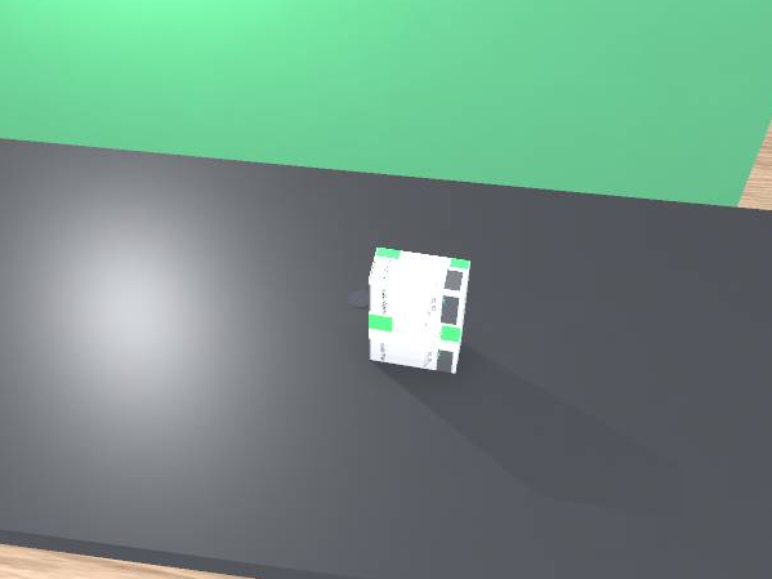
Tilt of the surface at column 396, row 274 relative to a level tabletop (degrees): 0
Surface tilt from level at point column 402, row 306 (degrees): 90
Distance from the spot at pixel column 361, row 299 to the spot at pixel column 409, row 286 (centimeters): 16.0
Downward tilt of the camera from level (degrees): 50
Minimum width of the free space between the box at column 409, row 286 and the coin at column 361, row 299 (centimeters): 3.3
